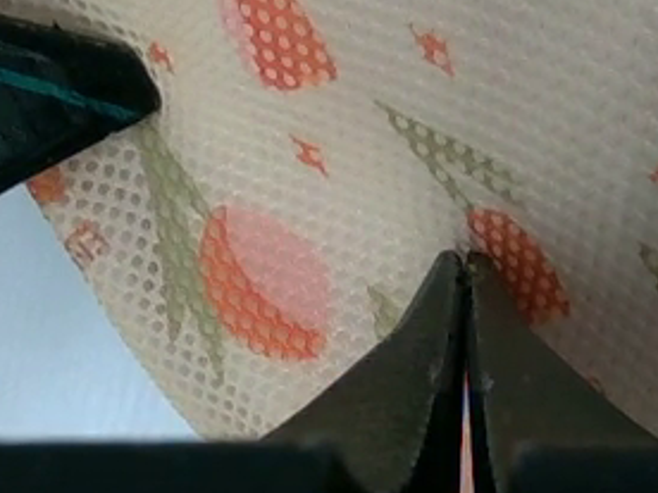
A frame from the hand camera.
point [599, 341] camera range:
5.2 inches
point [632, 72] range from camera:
4.4 inches
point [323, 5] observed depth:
5.3 inches
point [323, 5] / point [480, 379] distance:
2.5 inches
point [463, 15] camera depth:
4.9 inches
